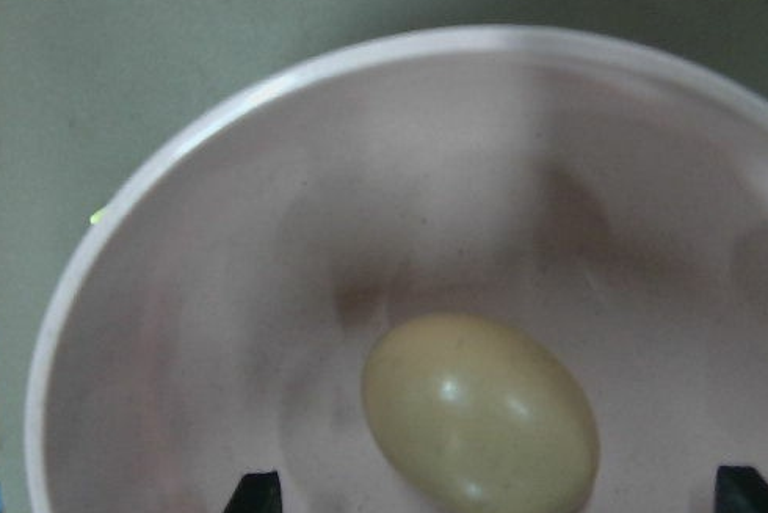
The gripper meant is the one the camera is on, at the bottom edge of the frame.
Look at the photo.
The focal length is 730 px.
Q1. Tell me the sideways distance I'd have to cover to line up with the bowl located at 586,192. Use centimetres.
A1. right by 2.1 centimetres

